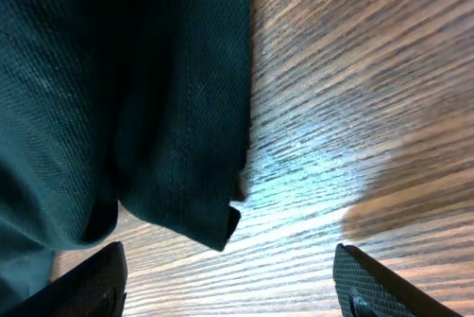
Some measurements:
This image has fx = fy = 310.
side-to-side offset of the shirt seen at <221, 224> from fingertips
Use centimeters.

Left: 0.5 centimetres

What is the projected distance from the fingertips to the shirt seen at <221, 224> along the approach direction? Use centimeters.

1.1 centimetres

